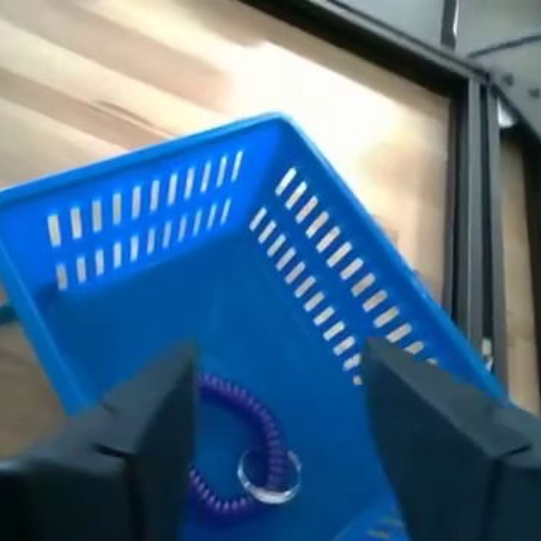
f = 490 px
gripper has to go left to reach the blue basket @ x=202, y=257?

yes

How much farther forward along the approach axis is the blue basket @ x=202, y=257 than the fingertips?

Looks like 0.099 metres.

